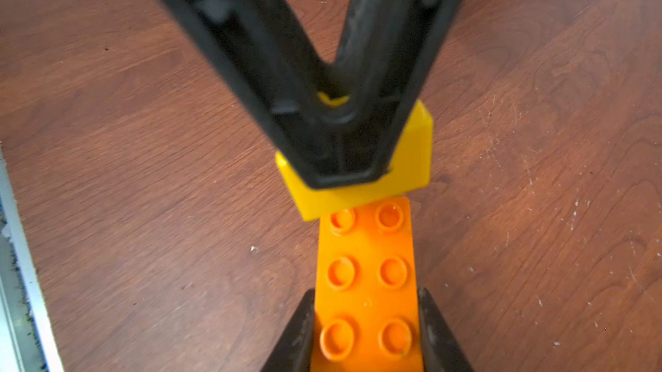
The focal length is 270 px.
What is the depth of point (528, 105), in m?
0.22
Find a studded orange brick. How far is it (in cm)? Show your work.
Position in the image: (365, 300)
Opposite edges: (315, 289), (415, 286)
Span in the image = sqrt((415 - 315)^2 + (289 - 286)^2) = 100 px
Physical span ≈ 3.1 cm
Distance from the camera = focal length * physical span / span in the image = 270 * 3.1 / 100 = 8.4 cm
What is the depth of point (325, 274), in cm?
8.4
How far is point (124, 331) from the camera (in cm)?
12.1
